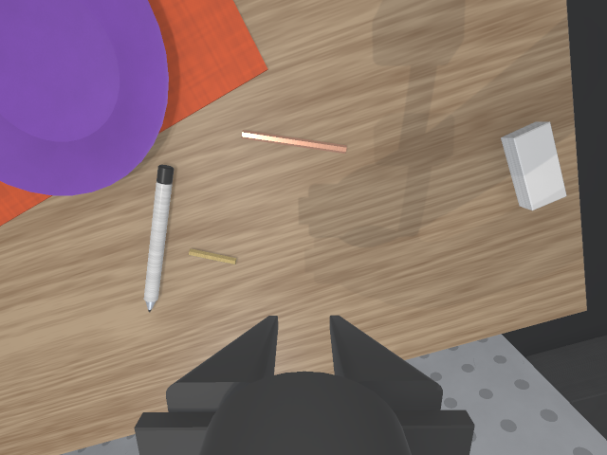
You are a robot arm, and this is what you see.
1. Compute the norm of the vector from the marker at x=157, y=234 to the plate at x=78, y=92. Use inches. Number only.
4.6
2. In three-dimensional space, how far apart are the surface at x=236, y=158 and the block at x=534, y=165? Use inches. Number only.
9.0
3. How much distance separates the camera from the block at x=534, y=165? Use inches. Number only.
9.5
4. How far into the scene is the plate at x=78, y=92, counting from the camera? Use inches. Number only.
9.1
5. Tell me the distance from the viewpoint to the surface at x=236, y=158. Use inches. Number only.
10.0
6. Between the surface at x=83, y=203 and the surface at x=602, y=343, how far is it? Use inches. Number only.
71.1
